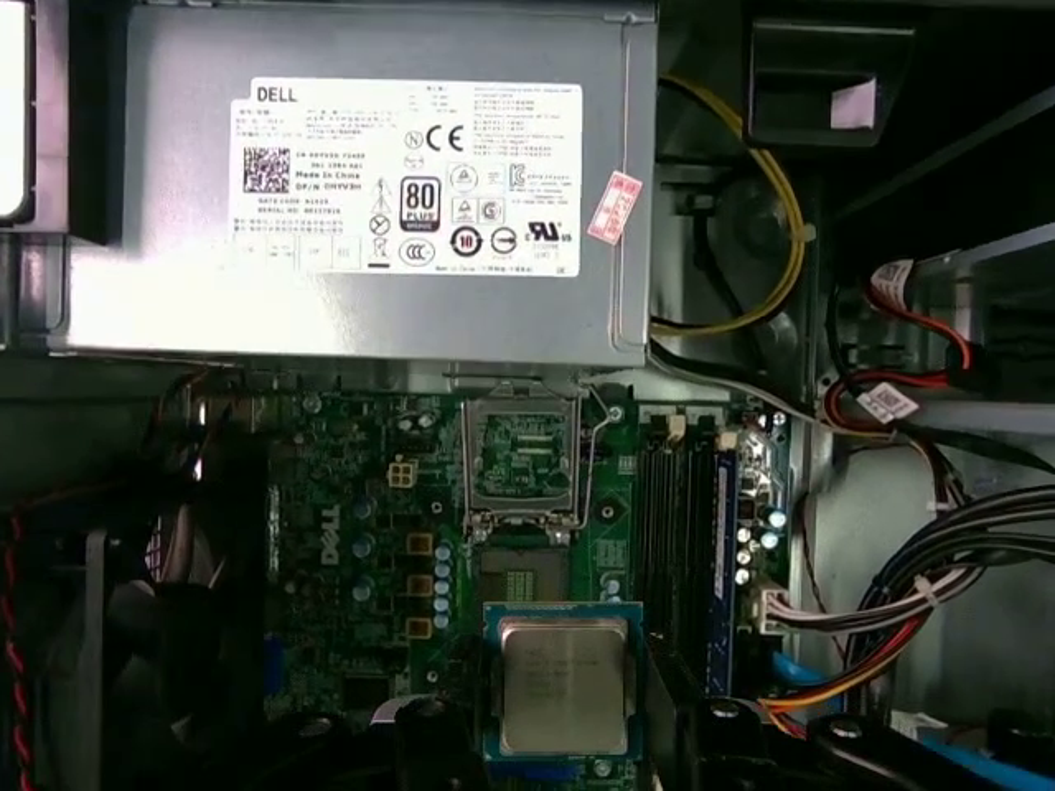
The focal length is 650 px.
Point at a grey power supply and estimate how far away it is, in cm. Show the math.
Pixel: (375, 180)
Edges: (124, 168), (648, 184)
Span in pixels = √((648 − 124)² + (184 − 168)²) = 524 px
Physical span ≈ 11.5 cm
Distance from the camera = focal length × physical span ÷ span in pixels = 650 × 11.5 ÷ 524 = 14.3 cm
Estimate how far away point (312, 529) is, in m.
0.284
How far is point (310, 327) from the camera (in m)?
0.143
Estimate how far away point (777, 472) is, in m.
0.286
